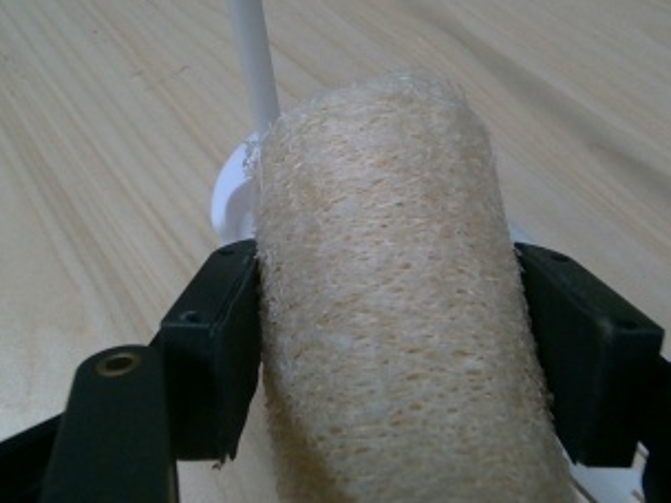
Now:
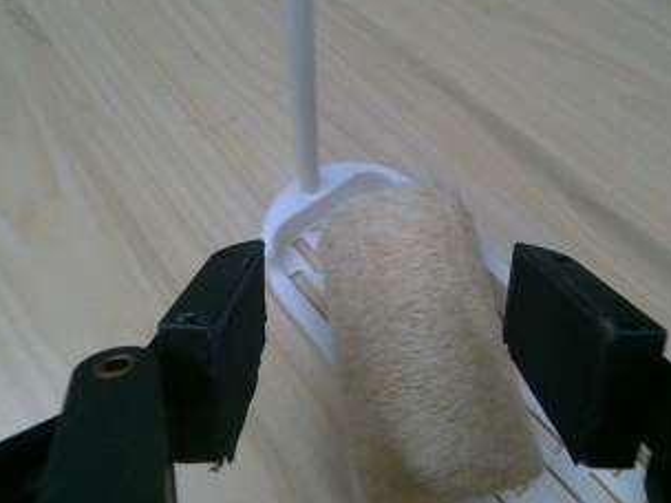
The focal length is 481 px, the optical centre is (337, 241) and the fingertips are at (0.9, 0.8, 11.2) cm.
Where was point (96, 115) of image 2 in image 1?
[20, 68]
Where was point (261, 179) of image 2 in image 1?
[218, 137]
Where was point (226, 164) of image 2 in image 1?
[175, 120]
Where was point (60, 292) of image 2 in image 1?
out of view
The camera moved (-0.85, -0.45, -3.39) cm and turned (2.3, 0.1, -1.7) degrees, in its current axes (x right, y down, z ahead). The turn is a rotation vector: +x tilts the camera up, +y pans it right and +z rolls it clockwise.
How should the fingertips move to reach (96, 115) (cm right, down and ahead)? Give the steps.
In image 1: (20, 68)
Lens distortion: small
With the camera's turn undone = (20, 68) rotated by (-2.3, -0.1, 1.7) degrees = (28, 80)
Disparity in x = 28 - 96 = -68 px
Pixels from centre = 28 - 337 = -309 px
Depth = (focal length × move right - pixels from centre × move ahead) / disparity = (481 × (-0.85) - (-309) × (-3.39)) / (-68) = (-408.85 - 1047.51) / (-68) = -1456.36 / (-68) = 21.4 cm
Right of the camera = (x - centre x) × depth / focal length = (96 - 337) × 21.4 / 481 = -10.7 cm
Down from the camera = (y - centre y) × depth / focal length = (115 - 241) × 21.4 / 481 = -5.6 cm
Offset = (right, down, depth) - fingertips = (-10.7, -5.6, 21.4) - (0.9, 0.8, 11.2) = (-11.6, -6.4, 10.2) cm
Between the fingers? no
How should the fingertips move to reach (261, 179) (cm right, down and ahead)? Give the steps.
In image 1: (218, 137)
Lens distortion: small
With the camera's turn undone = (218, 137) rotated by (-2.3, -0.1, 1.7) degrees = (221, 154)
Disparity in x = 221 - 261 = -40 px
Pixels from centre = 221 - 337 = -116 px
Depth = (focal length × move right - pixels from centre × move ahead) / disparity = (481 × (-0.85) - (-116) × (-3.39)) / (-40) = (-408.85 - 393.24) / (-40) = -802.09 / (-40) = 20.1 cm
Right of the camera = (x - centre x) × depth / focal length = (261 - 337) × 20.1 / 481 = -3.2 cm
Down from the camera = (y - centre y) × depth / focal length = (179 - 241) × 20.1 / 481 = -2.6 cm
Offset = (right, down, depth) - fingertips = (-3.2, -2.6, 20.1) - (0.9, 0.8, 11.2) = (-4.1, -3.4, 8.9) cm
Between the fingers? no
